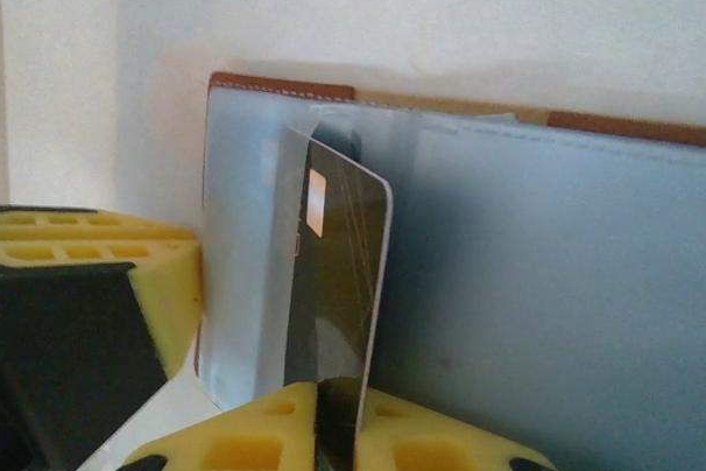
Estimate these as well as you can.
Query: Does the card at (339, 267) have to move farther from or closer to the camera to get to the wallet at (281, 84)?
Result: Farther.
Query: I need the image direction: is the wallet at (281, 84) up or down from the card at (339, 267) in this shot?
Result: Up.
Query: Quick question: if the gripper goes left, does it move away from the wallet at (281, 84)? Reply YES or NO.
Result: NO.
